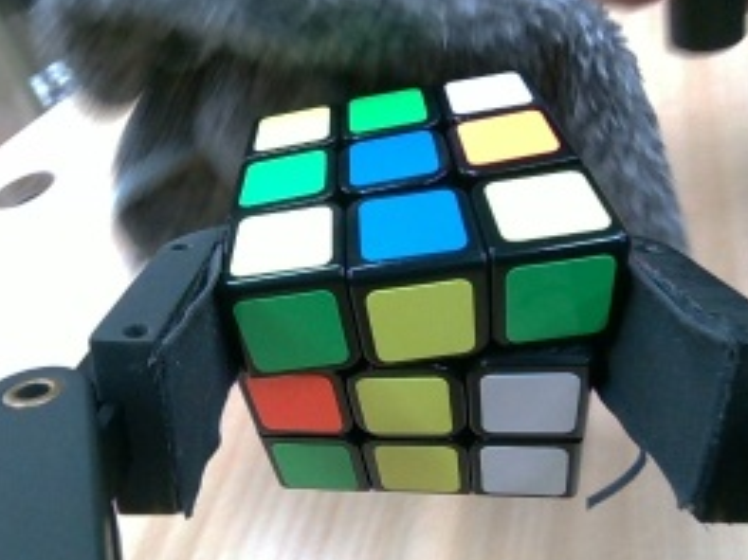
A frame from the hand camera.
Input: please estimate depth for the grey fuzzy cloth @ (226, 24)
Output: approx. 13.0 centimeters
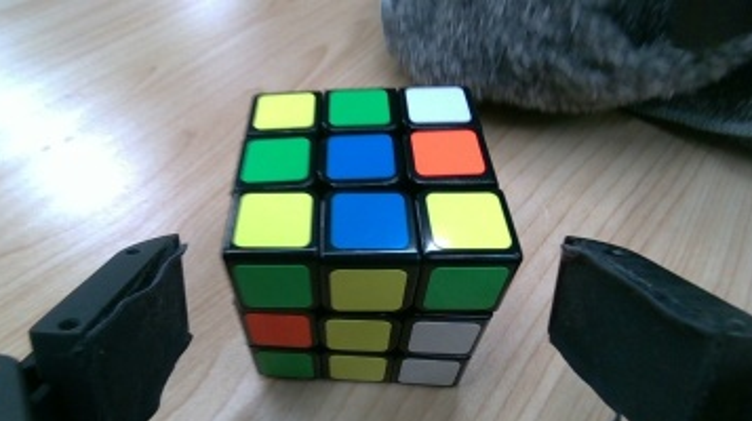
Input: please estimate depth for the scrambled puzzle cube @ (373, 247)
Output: approx. 7.5 centimeters
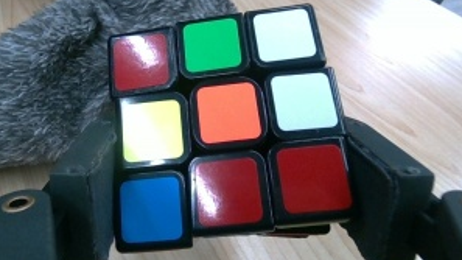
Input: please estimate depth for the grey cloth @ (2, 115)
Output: approx. 16.1 centimeters
